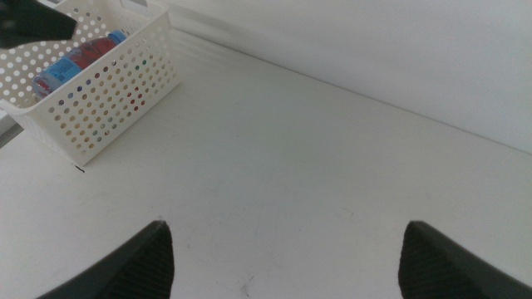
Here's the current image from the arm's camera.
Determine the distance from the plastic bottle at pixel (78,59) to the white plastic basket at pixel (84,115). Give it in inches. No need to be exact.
5 in
